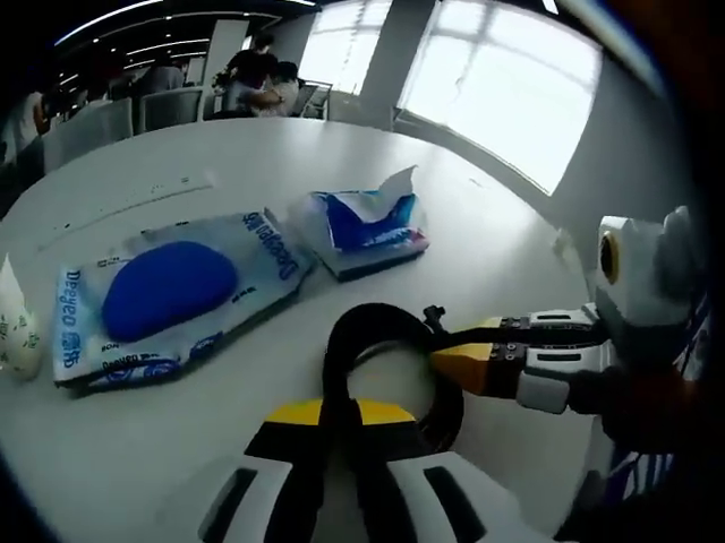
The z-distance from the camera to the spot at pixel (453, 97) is one hundred fifty-six centimetres.
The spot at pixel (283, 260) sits eighteen centimetres from the camera.
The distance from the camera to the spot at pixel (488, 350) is twelve centimetres.
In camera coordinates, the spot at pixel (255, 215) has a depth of twenty centimetres.
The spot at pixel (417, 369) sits fifteen centimetres from the camera.
